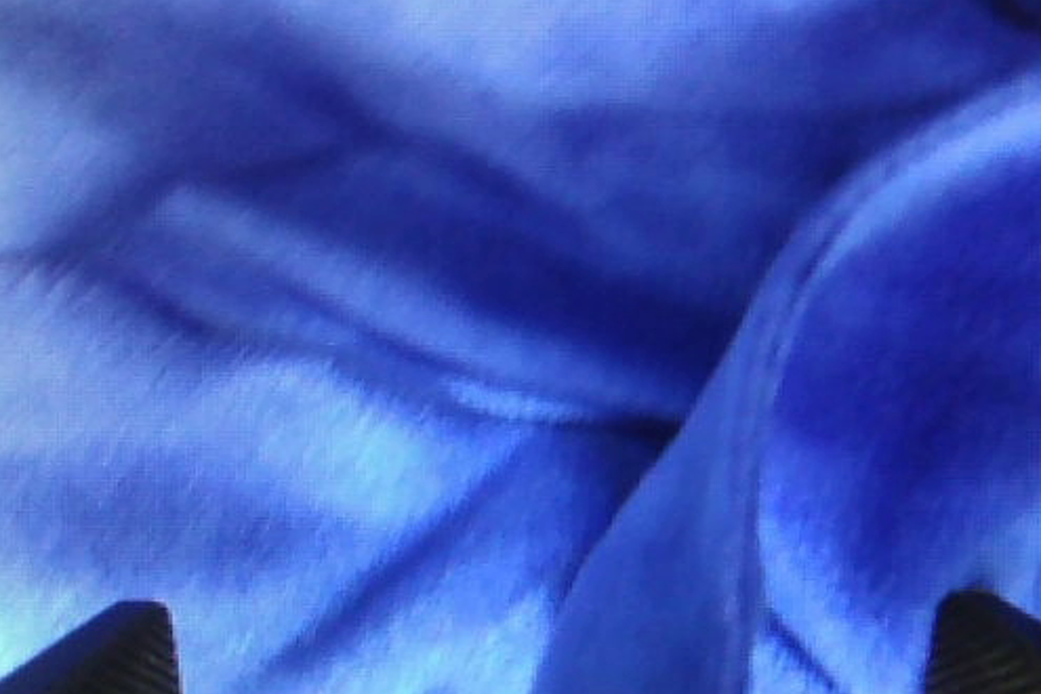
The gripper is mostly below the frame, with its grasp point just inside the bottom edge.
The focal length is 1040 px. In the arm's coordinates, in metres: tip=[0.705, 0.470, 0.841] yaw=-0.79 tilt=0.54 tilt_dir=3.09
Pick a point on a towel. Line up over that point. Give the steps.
Towel: pixel (516, 320)
Going straight down, the gripper lands at: (550, 672)
Error right in the picture ≈ -0.023 m
Error up in the picture ≈ 0.018 m
Picture right, in the arm's axes = (cos(yaw), sin(yaw)) = (cos(-0.79), sin(-0.79)) = (0.704, -0.710)
Picture up, in the arm's axes = (-sin(yaw), cos(yaw)) = (0.710, 0.704)
Move = error right × picture right + error up × picture up = -0.023 × (0.704, -0.710) + 0.018 × (0.710, 0.704) = (-0.003, 0.029) m
New position = tip + move = (0.705, 0.470) + (-0.003, 0.029) = (0.702, 0.499) m
Length of the move = √((-0.003)² + 0.029²) = 0.029 m
Lined up to begin with (within 0.02 m)? 0.029 ≥ 0.02, so no
